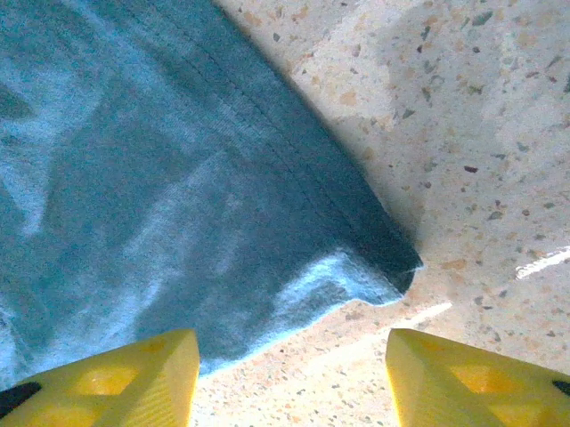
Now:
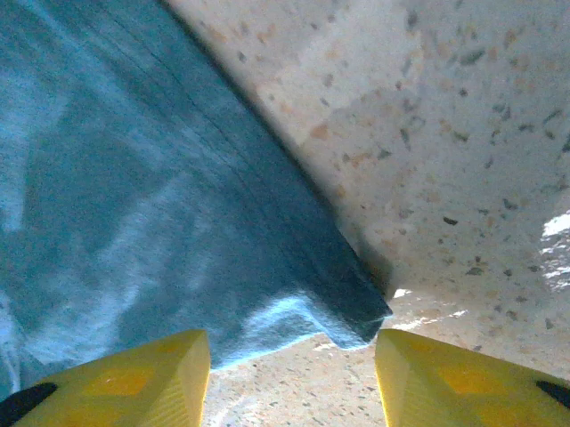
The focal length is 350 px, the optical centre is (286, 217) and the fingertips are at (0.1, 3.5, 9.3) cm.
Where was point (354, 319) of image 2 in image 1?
[390, 270]
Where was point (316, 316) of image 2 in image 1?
[352, 274]
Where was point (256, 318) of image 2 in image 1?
[287, 291]
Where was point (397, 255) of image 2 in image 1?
[424, 209]
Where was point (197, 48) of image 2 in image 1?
[236, 31]
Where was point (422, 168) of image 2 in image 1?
[443, 122]
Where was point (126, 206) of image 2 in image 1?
[155, 194]
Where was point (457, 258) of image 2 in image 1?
[479, 204]
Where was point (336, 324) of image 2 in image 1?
[372, 277]
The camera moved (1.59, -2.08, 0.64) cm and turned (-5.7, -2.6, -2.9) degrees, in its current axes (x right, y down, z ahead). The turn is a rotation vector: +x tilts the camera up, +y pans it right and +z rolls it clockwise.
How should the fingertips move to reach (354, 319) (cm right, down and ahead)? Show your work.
Match in image 1: (390, 270)
Lens distortion: small
Without the rotation = (390, 270) rotated by (5.7, 2.6, 2.9) degrees = (404, 241)
Disparity in y = 241 - 319 = -78 px
Pixels from centre = 241 - 217 = 24 px
Depth = (focal length * move down - pixels from centre * move ahead) / disparity = (350 * (-2.08) - 24 * 0.64) / (-78) = (-728 - 15.36) / (-78) = -743.36 / (-78) = 9.5 cm
Right of the camera = (x - centre x) * depth / focal length = (354 - 286) * 9.5 / 350 = 1.8 cm
Down from the camera = (y - centre y) * depth / focal length = (319 - 217) * 9.5 / 350 = 2.8 cm
From the fingertips = (right, down, depth) - fingertips = (1.8, 2.8, 9.5) - (0.1, 3.5, 9.3) = (1.7, -0.7, 0.2) cm
Would closing now pinch that exact spot? yes
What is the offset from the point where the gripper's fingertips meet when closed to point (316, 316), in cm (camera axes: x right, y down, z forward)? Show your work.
Match in image 1: (352, 274)
Lens distortion: small
Without the rotation = (352, 274) rotated by (5.7, 2.6, 2.9) degrees = (366, 243)
Disparity in y = 243 - 316 = -73 px
Pixels from centre = 243 - 217 = 26 px
Depth = (focal length * move down - pixels from centre * move ahead) / disparity = (350 * (-2.08) - 26 * 0.64) / (-73) = (-728 - 16.64) / (-73) = -744.64 / (-73) = 10.2 cm
Right of the camera = (x - centre x) * depth / focal length = (316 - 286) * 10.2 / 350 = 0.9 cm
Down from the camera = (y - centre y) * depth / focal length = (316 - 217) * 10.2 / 350 = 2.9 cm
From the fingertips = (right, down, depth) - fingertips = (0.9, 2.9, 10.2) - (0.1, 3.5, 9.3) = (0.8, -0.6, 0.9) cm
Would closing now pinch that exact spot? maybe
